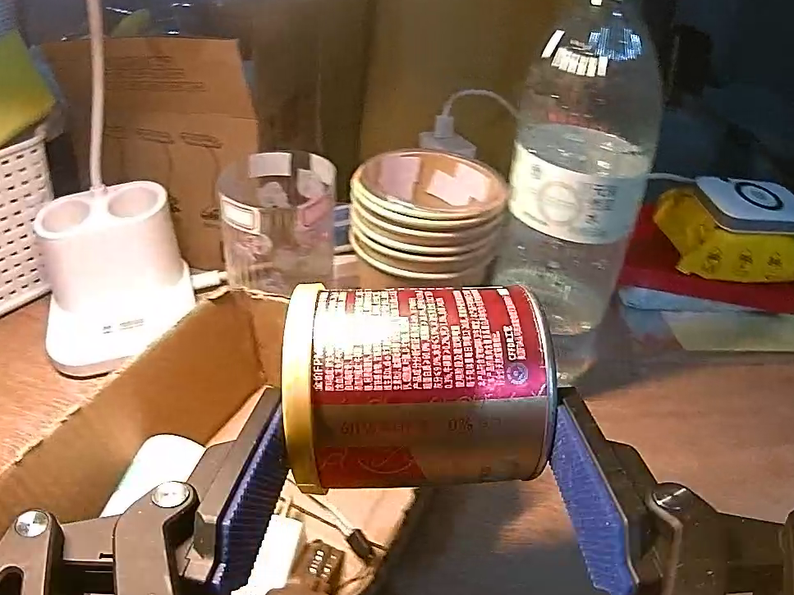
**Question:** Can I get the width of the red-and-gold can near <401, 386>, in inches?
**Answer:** 2.3 in

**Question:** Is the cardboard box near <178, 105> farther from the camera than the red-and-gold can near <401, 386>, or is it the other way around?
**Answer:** the cardboard box

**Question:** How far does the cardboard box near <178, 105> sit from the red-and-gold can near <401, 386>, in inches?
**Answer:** 9.7 in

